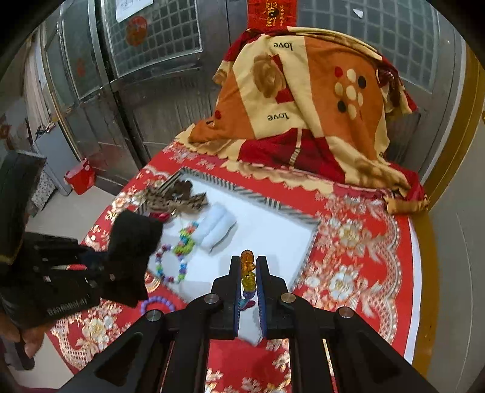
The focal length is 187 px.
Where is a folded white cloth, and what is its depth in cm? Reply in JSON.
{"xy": [217, 230], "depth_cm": 30.9}
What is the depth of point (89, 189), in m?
1.797
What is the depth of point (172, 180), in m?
0.404
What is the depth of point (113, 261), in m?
0.137
